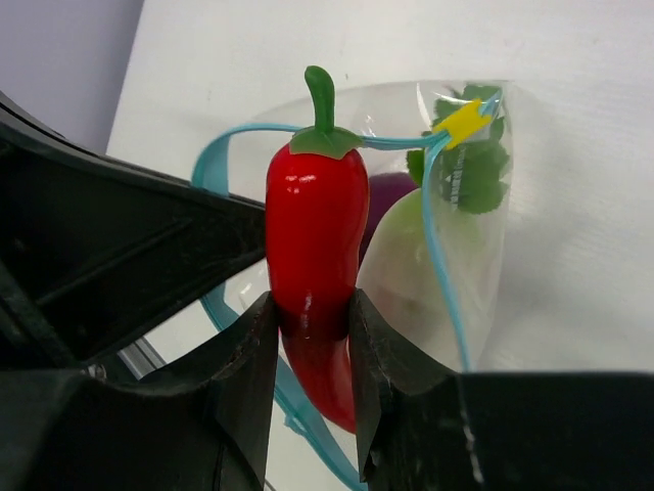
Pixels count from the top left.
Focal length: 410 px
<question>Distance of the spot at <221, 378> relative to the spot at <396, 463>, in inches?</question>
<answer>1.3 inches</answer>
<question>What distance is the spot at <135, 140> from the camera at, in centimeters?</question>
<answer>52.5 centimeters</answer>
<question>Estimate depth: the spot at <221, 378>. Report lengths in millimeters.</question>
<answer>71 millimeters</answer>
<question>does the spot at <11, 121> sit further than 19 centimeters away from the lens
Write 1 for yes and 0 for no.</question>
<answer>0</answer>
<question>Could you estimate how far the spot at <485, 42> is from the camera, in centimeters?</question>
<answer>25.2 centimeters</answer>
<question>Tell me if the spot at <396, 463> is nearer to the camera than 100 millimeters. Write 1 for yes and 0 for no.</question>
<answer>1</answer>
